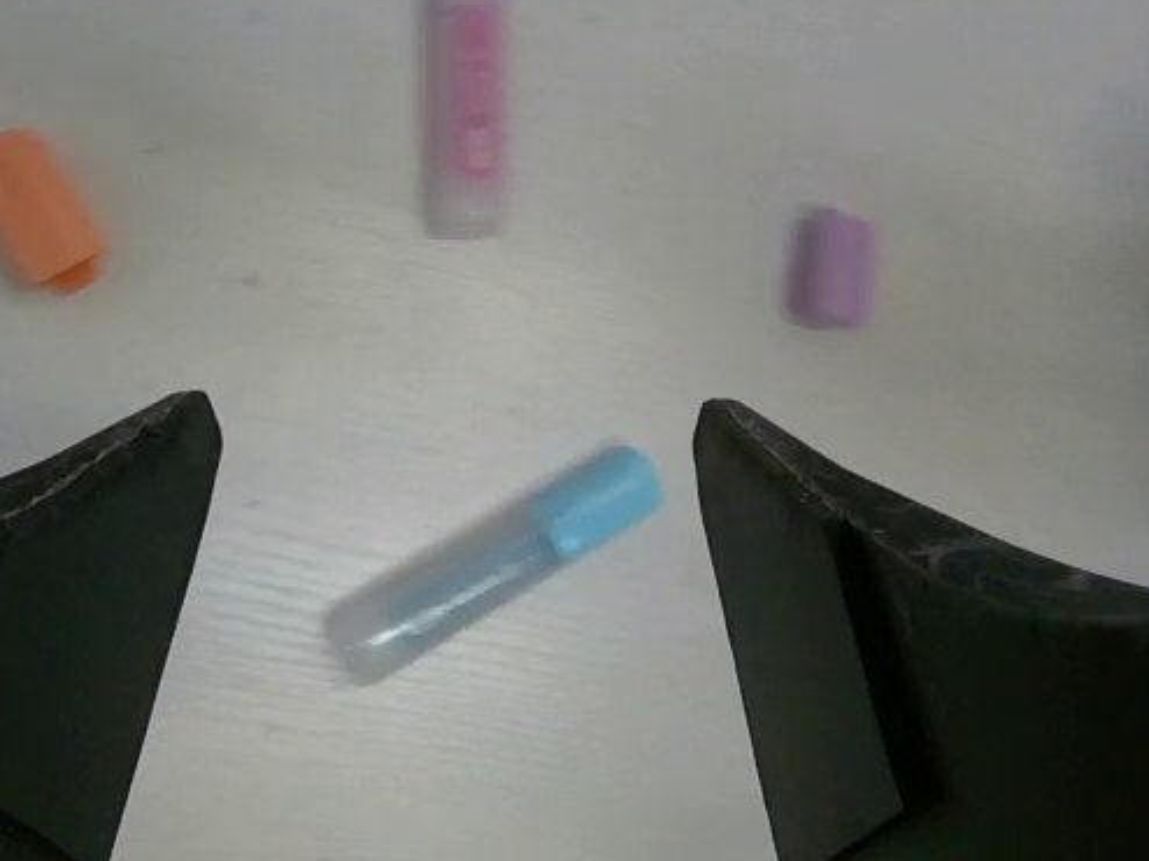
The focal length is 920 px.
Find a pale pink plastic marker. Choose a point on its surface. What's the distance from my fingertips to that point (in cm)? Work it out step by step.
Where the fingertips would meet: at (452, 416), depth ~ 14.9 cm
Pale pink plastic marker: at (466, 84), depth ~ 28.9 cm
Forward = object depth - fingertip depth = 28.9 - 14.9 = 14.0 cm
Right of the fingertips ~ -0.1 cm
Down from the fingertips ~ -8.9 cm
Straight-line distance = sqrt(forward**2 + right**2 + down**2) = sqrt(14.0**2 + (-0.1)**2 + (-8.9)**2) = 16.6 cm
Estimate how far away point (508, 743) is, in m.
0.301
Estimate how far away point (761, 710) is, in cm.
11.5
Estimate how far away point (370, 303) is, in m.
0.283
